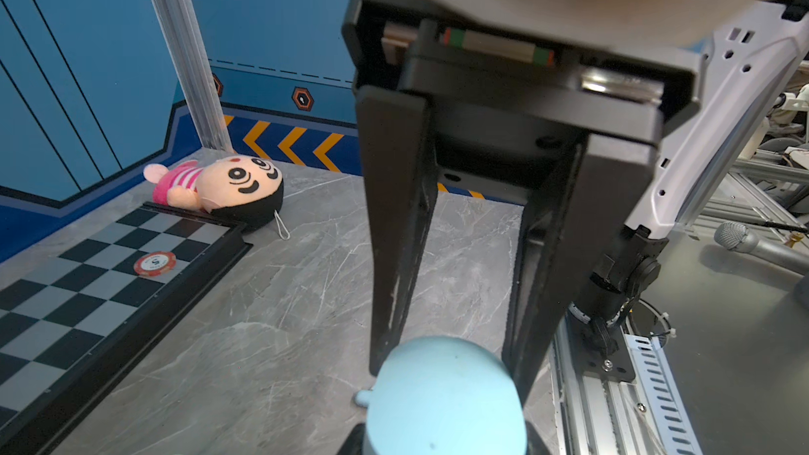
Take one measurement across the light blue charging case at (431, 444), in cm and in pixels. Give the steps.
Physical span ≈ 3.8 cm
Opposite edges: (363, 444), (526, 444)
Span in the image = 526 - 363 = 163 px
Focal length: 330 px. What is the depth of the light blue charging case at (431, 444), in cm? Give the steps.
Distance = focal length * physical span / span in the image = 330 * 3.8 / 163 = 7.7 cm
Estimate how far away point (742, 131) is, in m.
0.311
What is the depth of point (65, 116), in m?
0.488
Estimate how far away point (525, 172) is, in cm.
12.8
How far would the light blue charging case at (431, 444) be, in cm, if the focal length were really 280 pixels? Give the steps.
Distance = focal length * physical span / span in the image = 280 * 3.8 / 163 = 6.5 cm
